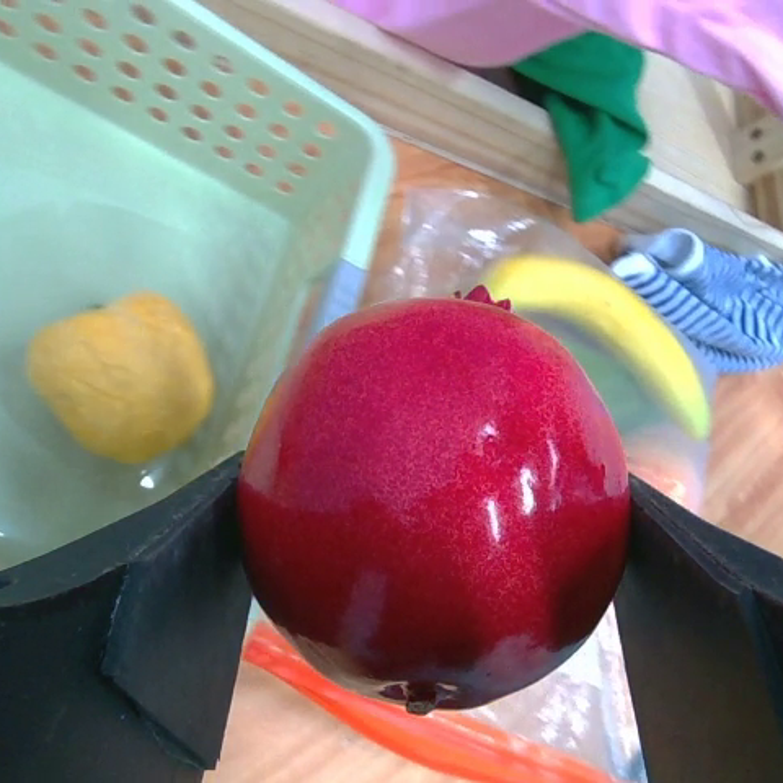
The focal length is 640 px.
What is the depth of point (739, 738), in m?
0.077
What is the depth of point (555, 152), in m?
0.380
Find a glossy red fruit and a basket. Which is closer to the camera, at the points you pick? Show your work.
Glossy red fruit: pixel (434, 480), depth ≈ 9.3 cm
Basket: pixel (108, 147), depth ≈ 27.7 cm
Compare the depths: 9.3 < 27.7
Closer: glossy red fruit
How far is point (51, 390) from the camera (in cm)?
21.0
